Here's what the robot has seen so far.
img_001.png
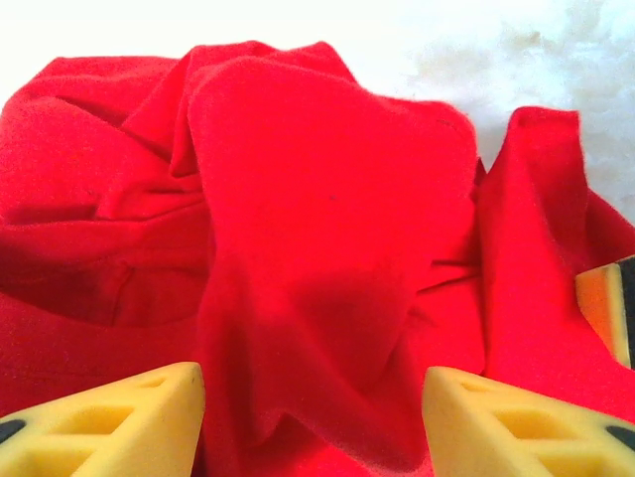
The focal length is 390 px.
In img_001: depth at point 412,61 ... 10 inches.
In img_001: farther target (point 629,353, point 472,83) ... Point 472,83.
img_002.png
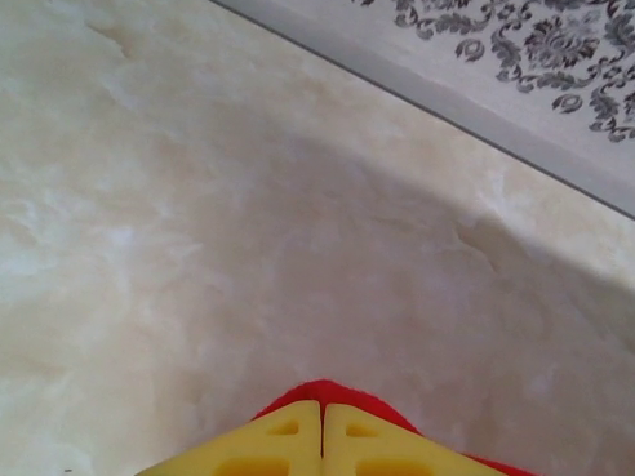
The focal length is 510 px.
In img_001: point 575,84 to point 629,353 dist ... 7 inches.
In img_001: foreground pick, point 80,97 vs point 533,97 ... Point 80,97.
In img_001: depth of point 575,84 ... 9 inches.
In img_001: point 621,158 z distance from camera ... 9 inches.
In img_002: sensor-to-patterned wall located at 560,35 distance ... 9 inches.
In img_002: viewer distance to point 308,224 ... 10 inches.
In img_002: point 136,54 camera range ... 10 inches.
